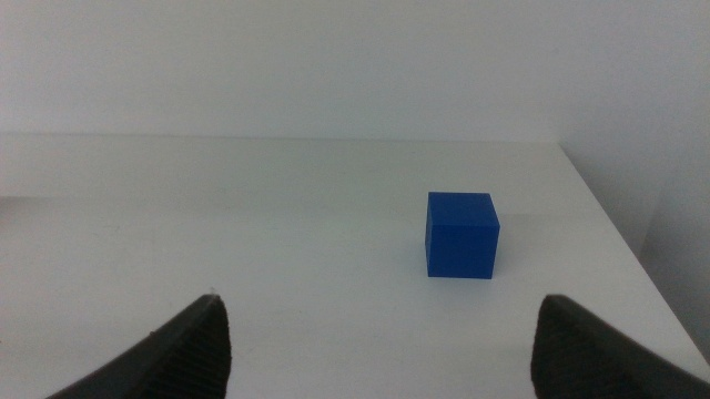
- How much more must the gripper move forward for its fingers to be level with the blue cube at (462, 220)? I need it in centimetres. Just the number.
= 24.0
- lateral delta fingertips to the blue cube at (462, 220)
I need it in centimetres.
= 7.1 to the right
